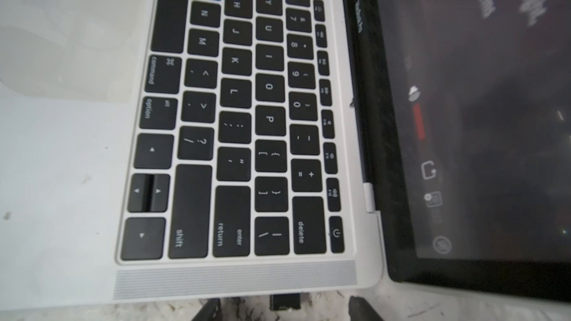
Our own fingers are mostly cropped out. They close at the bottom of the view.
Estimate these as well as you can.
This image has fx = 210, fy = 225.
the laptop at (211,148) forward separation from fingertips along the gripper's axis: 0.040 metres
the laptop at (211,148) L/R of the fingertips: left
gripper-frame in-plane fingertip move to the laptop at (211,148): 0.036 metres left; 0.058 metres up
